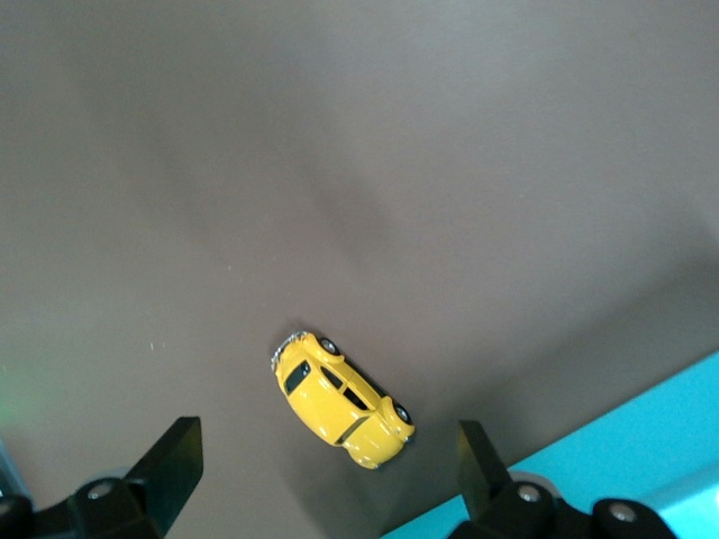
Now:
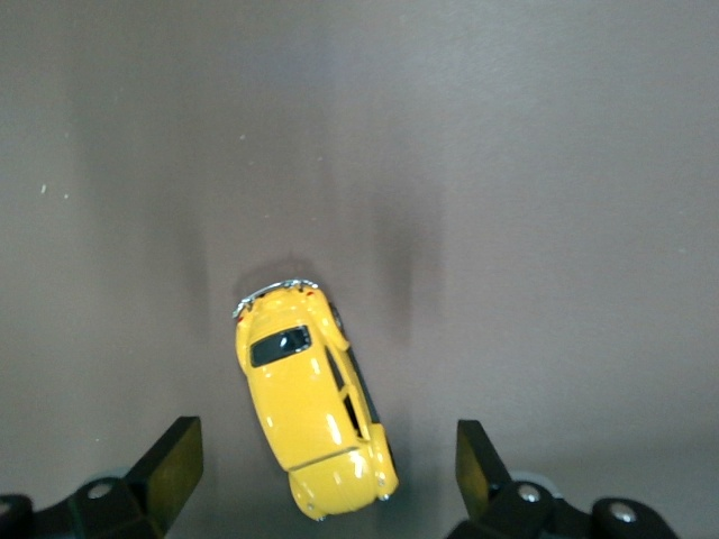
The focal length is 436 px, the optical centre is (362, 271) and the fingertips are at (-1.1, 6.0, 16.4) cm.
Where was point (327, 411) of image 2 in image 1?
[337, 403]
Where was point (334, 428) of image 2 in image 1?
[348, 410]
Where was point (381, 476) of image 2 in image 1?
[398, 429]
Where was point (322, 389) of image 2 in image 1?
[328, 391]
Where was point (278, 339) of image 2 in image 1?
[294, 374]
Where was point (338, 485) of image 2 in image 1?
[372, 442]
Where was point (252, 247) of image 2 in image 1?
[265, 326]
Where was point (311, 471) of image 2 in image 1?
[351, 439]
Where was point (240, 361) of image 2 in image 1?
[284, 393]
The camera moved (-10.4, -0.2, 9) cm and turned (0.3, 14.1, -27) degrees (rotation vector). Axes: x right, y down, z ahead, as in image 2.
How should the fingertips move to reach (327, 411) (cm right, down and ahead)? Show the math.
Match in image 1: (337, 403)
Lens distortion: small
With the camera's turn undone = (337, 403) rotated by (-0.3, -14.1, 27) degrees = (166, 360)
Shift in x = 166 - 327 = -161 px
Pixels from centre = 166 - 362 = -196 px
Depth = (focal length * move right - pixels from centre * move ahead) / shift = (436 * (-10.4) - (-196) * 9) / (-161) = (-4534.4 - (-1764)) / (-161) = -2770.4 / (-161) = 17.2 cm
Right of the camera = (x - centre x) * depth / focal length = (327 - 362) * 17.2 / 436 = -1.4 cm
Down from the camera = (y - centre y) * depth / focal length = (411 - 271) * 17.2 / 436 = 5.5 cm
Offset = (right, down, depth) - fingertips = (-1.4, 5.5, 17.2) - (-1.1, 6.0, 16.4) = (-0.3, -0.5, 0.8) cm
Between the fingers? maybe
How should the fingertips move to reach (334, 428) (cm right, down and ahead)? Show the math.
Match in image 1: (348, 410)
Lens distortion: small
With the camera's turn undone = (348, 410) rotated by (-0.3, -14.1, 27) degrees = (174, 372)
Shift in x = 174 - 334 = -160 px
Pixels from centre = 174 - 362 = -188 px
Depth = (focal length * move right - pixels from centre * move ahead) / shift = (436 * (-10.4) - (-188) * 9) / (-160) = (-4534.4 - (-1692)) / (-160) = -2842.4 / (-160) = 17.8 cm
Right of the camera = (x - centre x) * depth / focal length = (334 - 362) * 17.8 / 436 = -1.1 cm
Down from the camera = (y - centre y) * depth / focal length = (428 - 271) * 17.8 / 436 = 6.4 cm
Offset = (right, down, depth) - fingertips = (-1.1, 6.4, 17.8) - (-1.1, 6.0, 16.4) = (0.0, 0.4, 1.4) cm
Between the fingers? maybe
